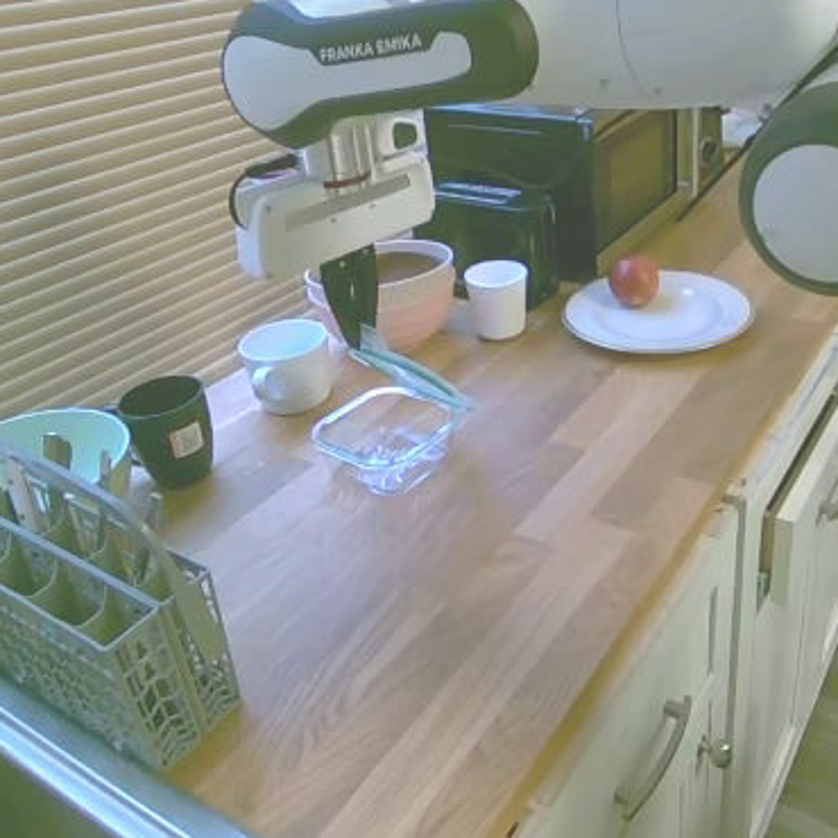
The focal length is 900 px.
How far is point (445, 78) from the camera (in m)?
0.54
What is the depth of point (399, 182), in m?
0.83
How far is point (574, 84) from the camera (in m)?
0.53
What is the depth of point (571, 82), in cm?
52.6
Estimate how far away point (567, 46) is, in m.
0.51
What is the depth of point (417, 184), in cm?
84.4
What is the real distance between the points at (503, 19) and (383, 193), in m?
0.34
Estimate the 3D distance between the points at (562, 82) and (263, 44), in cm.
20.8
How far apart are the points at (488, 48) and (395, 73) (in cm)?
7.0
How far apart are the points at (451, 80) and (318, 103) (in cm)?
10.8
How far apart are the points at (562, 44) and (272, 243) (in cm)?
34.0
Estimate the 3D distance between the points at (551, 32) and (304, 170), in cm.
31.5
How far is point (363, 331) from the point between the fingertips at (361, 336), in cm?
1.5
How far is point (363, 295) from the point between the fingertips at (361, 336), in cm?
4.6
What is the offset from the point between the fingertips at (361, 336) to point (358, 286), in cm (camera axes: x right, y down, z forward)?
0.3, -4.7, -2.8
